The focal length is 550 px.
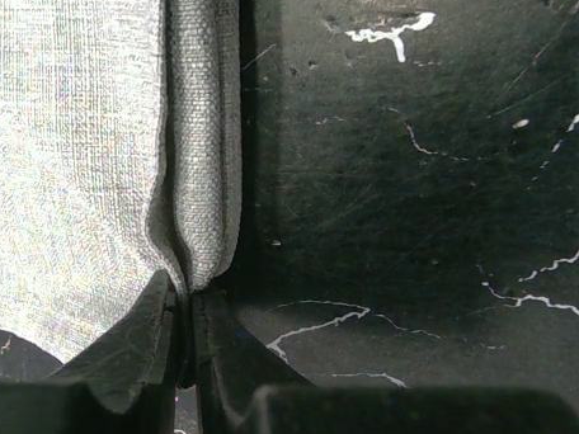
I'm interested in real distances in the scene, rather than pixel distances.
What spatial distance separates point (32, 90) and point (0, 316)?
0.296 ft

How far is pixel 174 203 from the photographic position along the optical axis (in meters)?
0.133

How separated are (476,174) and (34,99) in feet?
0.360

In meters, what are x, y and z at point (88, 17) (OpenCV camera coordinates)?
(-0.047, -0.047, 0.123)

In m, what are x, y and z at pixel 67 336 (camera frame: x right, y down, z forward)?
(-0.074, 0.040, 0.174)

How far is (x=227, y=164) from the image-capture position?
4.99 inches

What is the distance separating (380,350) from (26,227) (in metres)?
0.110

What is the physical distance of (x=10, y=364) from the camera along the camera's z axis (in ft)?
0.647

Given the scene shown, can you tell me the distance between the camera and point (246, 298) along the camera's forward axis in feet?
0.479

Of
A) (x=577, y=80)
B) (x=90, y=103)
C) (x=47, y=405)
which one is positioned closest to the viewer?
(x=47, y=405)

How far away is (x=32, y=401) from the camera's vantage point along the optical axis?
0.031 metres

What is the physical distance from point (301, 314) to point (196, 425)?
0.062m

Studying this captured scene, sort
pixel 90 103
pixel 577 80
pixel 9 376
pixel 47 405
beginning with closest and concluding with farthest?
pixel 47 405, pixel 577 80, pixel 90 103, pixel 9 376

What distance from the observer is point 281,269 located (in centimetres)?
13.9

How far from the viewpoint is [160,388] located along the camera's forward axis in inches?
2.89

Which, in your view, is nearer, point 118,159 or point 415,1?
point 415,1

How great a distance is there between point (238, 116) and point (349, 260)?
1.67 inches

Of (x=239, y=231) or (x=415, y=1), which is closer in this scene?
(x=415, y=1)

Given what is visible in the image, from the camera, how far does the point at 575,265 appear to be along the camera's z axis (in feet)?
0.383

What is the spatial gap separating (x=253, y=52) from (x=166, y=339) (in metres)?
0.064

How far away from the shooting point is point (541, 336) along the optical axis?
12.4 centimetres

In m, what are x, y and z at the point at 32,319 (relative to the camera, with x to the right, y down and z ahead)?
(-0.088, 0.035, 0.176)

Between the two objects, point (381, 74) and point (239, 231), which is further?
point (239, 231)
